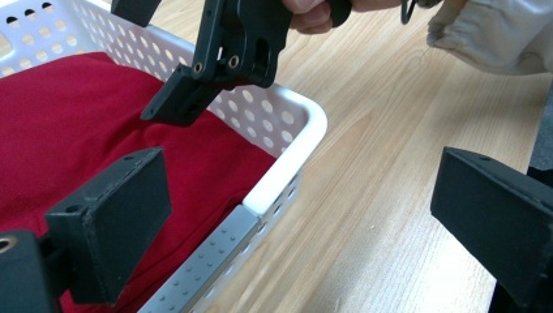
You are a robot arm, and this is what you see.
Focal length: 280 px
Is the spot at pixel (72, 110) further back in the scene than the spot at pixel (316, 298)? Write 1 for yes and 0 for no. 1
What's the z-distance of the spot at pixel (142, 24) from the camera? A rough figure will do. 20 cm
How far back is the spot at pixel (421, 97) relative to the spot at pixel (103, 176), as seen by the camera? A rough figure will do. 19 cm
